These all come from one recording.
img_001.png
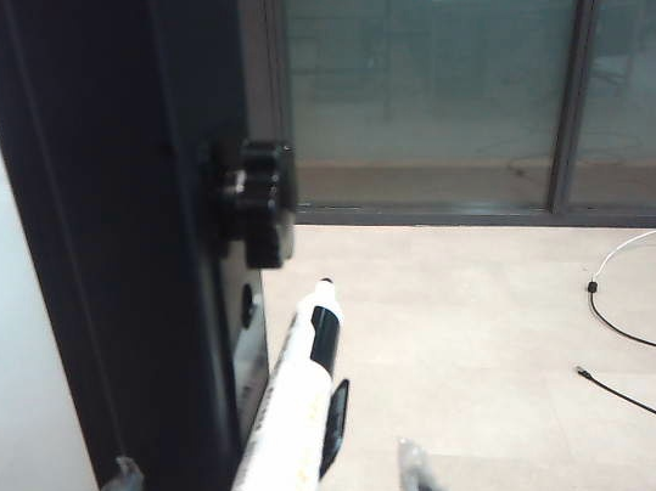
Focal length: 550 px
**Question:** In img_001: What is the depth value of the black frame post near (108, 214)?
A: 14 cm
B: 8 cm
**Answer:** B

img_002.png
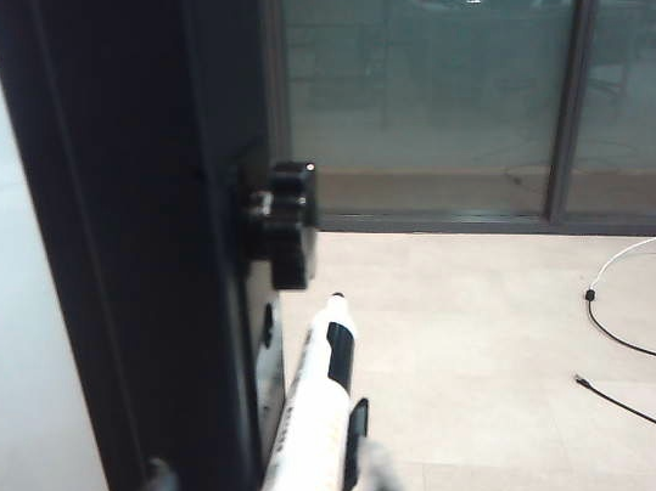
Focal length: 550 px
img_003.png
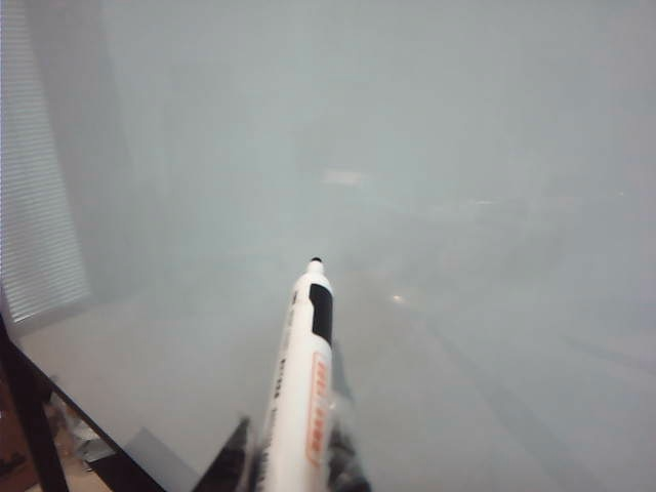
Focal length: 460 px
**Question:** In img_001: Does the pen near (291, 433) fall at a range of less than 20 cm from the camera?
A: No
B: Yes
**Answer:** B

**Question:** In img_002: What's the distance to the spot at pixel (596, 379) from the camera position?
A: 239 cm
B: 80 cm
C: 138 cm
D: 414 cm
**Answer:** C

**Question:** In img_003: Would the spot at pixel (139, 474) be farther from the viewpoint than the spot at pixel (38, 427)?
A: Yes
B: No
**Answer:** B

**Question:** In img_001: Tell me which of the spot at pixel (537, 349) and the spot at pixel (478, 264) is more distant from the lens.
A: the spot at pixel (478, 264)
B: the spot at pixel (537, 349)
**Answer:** A

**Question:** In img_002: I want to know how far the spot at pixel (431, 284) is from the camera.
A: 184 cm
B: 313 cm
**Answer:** A

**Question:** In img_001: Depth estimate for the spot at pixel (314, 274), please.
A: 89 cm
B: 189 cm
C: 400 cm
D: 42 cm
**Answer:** B

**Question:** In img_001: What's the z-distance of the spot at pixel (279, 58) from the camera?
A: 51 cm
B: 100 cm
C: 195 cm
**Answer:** C

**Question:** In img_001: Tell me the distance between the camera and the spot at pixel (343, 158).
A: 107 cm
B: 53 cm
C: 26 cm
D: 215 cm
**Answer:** D

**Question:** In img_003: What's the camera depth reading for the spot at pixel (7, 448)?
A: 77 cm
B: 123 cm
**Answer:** B

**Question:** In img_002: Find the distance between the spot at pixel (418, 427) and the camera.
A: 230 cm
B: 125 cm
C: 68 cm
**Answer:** B

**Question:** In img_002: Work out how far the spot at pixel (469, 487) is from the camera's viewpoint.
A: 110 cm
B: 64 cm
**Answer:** A

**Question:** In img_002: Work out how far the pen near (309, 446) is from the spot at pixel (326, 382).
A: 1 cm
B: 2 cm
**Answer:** B

